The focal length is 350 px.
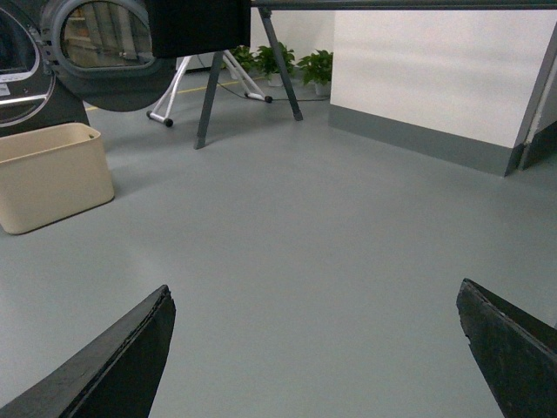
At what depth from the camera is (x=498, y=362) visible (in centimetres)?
8.3

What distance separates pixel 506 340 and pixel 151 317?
0.08 meters

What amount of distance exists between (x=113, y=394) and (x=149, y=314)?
19 mm

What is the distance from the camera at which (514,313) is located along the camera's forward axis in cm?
8.1

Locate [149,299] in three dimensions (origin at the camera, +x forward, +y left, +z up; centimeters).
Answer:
(9.1, 3.4, -2.3)

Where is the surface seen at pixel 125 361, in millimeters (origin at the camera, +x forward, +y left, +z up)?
(74, 33, -32)

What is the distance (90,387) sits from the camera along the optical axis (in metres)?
0.06

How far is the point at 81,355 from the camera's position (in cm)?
7.1

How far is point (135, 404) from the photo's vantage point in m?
0.08

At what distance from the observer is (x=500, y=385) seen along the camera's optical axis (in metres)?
0.08

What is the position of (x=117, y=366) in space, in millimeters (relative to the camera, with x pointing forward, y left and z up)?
(71, 33, -32)

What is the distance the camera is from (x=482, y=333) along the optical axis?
0.09m

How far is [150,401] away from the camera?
0.283 ft

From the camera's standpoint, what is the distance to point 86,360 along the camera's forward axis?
7.0cm
